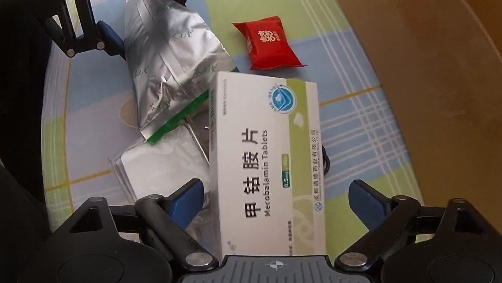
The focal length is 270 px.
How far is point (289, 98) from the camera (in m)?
0.137
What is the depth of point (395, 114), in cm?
20.3
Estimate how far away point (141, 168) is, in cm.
15.2
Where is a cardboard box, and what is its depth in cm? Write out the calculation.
Location: (265, 150)
Endpoints: (210, 165), (321, 161)
Size in pixels = sqrt((321 - 210)**2 + (165 - 161)**2) = 111 px
Real size ~ 6.0 cm
Distance = focal length * real size / size in pixels = 270 * 6.0 / 111 = 14.6 cm
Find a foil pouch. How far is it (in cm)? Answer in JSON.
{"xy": [173, 54], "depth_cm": 16.4}
